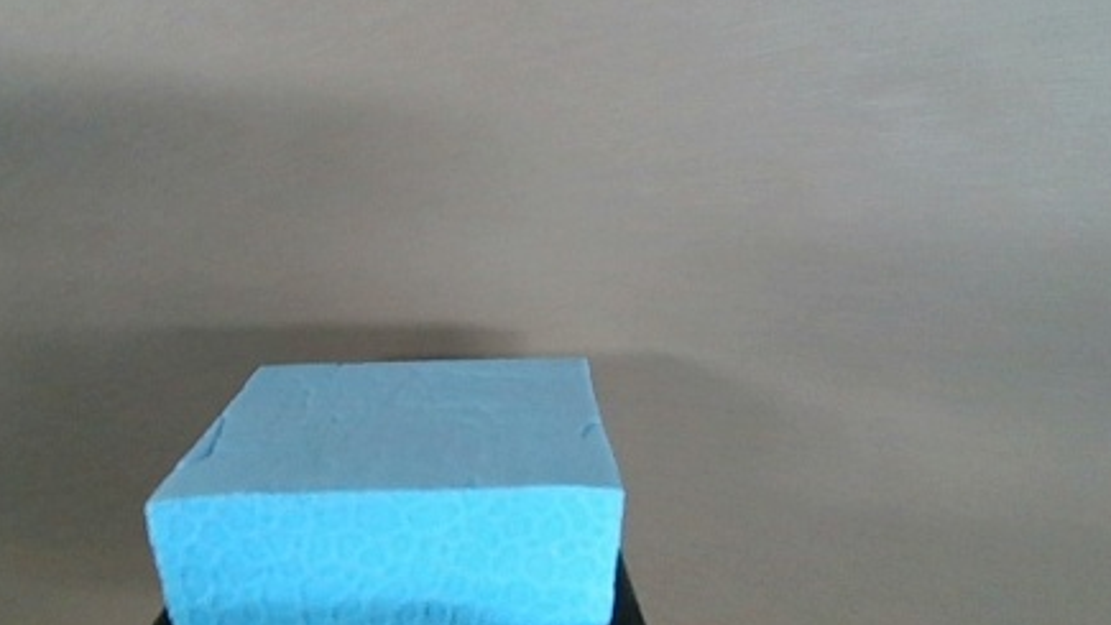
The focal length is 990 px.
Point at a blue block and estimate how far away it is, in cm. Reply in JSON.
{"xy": [386, 536], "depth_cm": 12.2}
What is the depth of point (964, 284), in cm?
20.7
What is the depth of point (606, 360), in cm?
21.3
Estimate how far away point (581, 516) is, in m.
0.12
